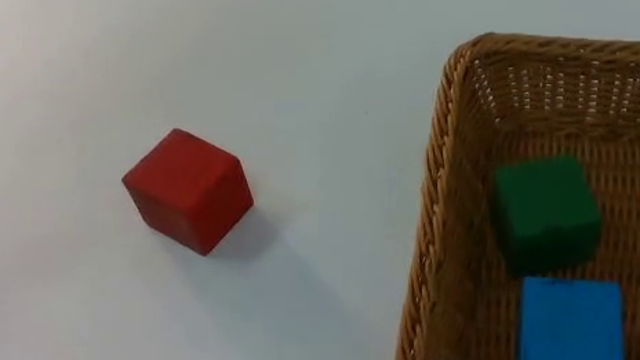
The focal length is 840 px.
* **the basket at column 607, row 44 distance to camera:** 53 centimeters.
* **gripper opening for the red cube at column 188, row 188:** 7 centimeters.
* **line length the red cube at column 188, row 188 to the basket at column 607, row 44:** 27 centimeters.
